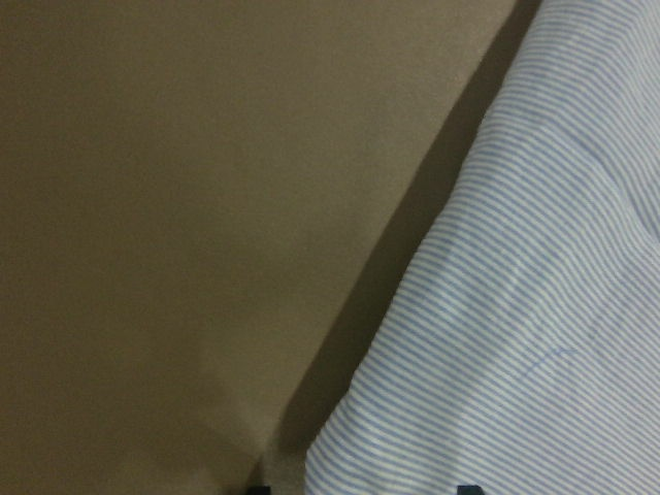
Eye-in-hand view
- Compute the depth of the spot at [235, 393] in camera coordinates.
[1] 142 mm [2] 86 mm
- 1
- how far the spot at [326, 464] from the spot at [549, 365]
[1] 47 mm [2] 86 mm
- 2
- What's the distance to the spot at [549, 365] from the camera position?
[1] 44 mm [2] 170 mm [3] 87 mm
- 2
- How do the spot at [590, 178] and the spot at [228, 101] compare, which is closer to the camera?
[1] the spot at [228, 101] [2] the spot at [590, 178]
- 1
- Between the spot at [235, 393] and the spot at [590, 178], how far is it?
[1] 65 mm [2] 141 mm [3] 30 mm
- 2
